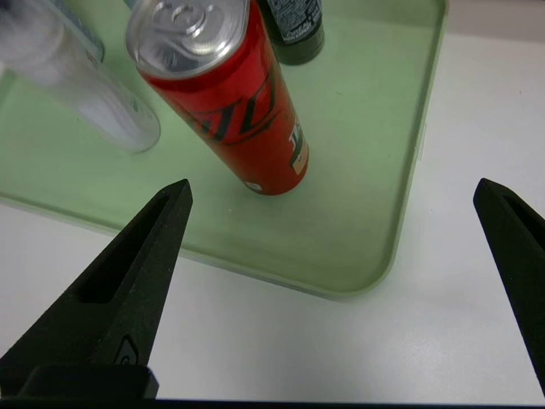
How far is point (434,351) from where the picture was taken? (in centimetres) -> 22.6
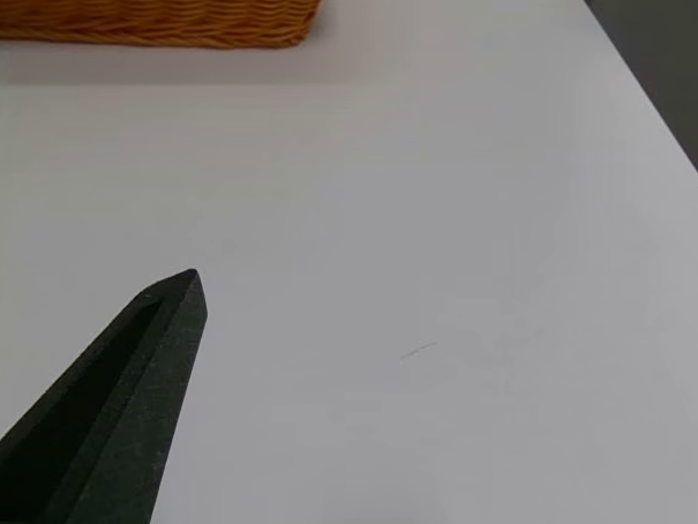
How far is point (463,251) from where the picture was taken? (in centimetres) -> 37.6
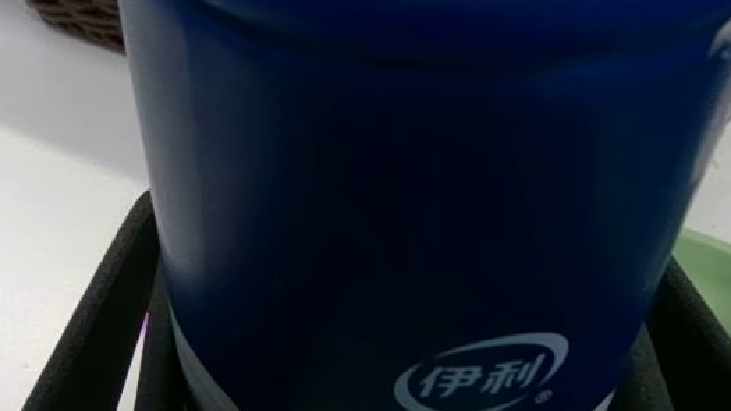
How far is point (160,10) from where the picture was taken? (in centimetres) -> 6.5
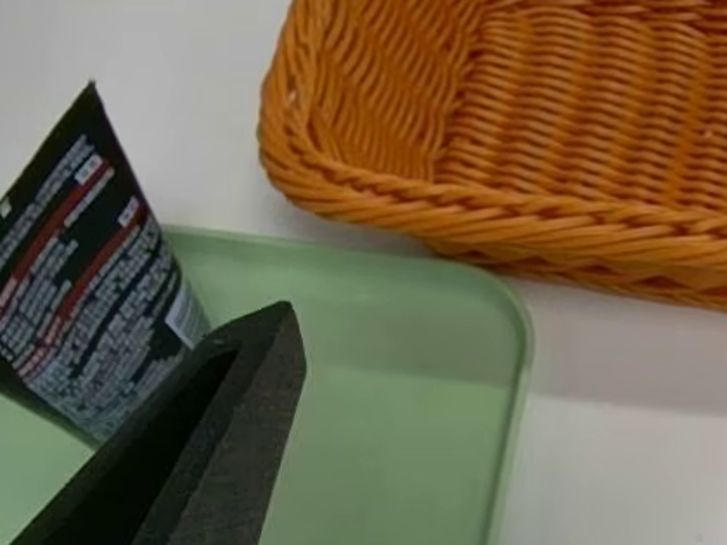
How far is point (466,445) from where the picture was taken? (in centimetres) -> 38.1
